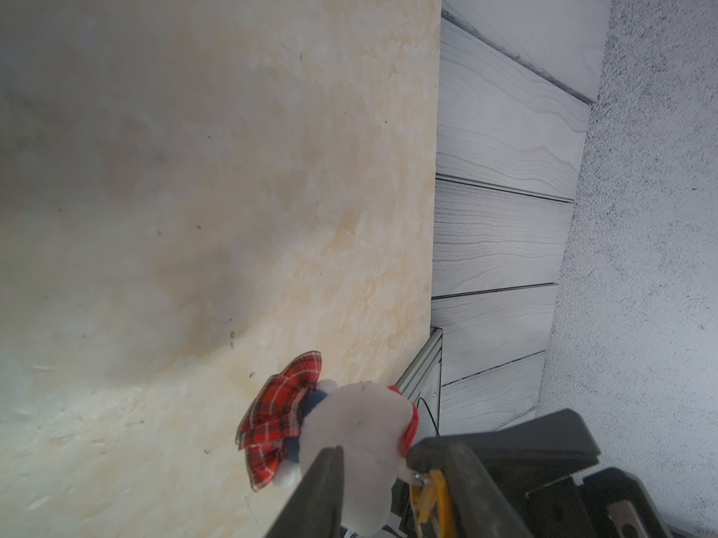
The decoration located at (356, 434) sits 121 millimeters from the camera.
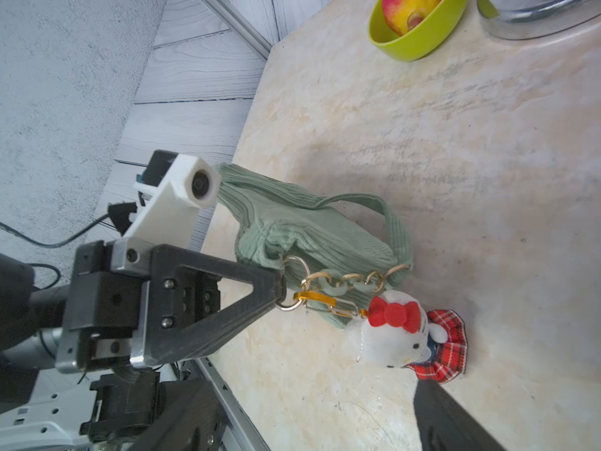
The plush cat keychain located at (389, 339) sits 146 millimeters from the camera.
